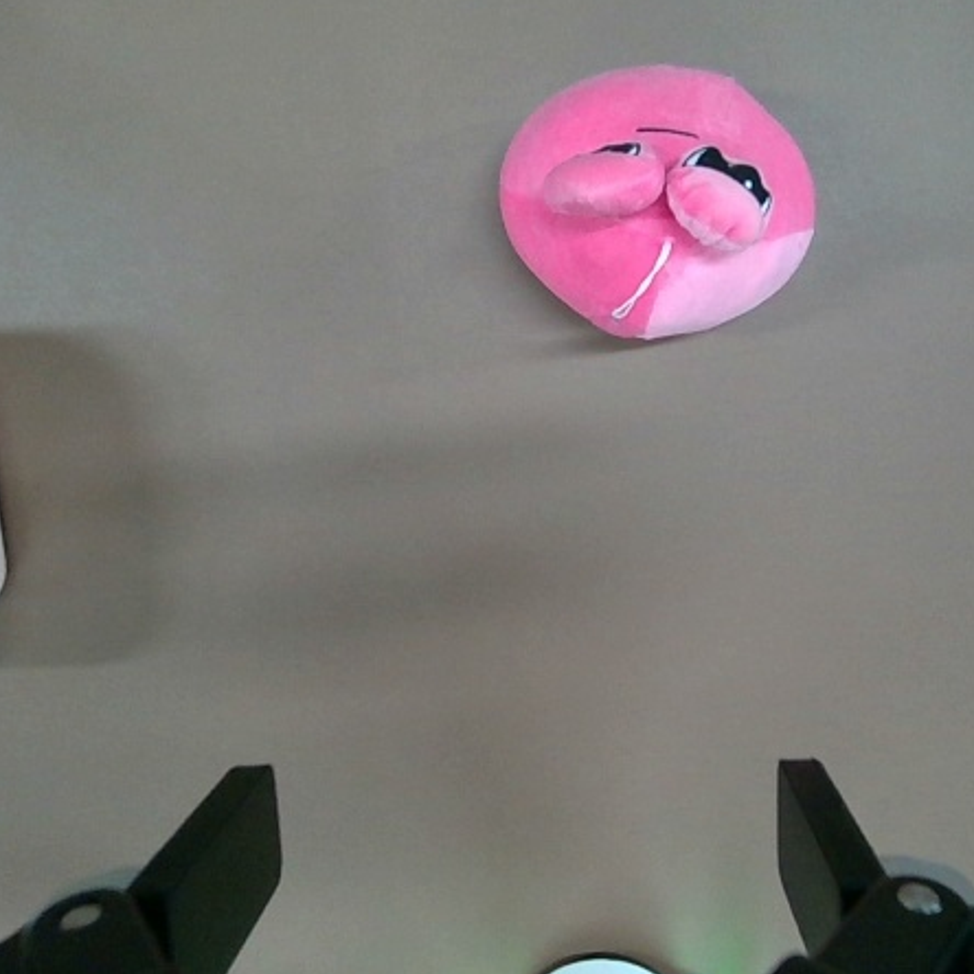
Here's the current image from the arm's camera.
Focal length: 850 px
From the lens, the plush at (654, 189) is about 41 cm away.
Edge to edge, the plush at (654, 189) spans 17 cm.
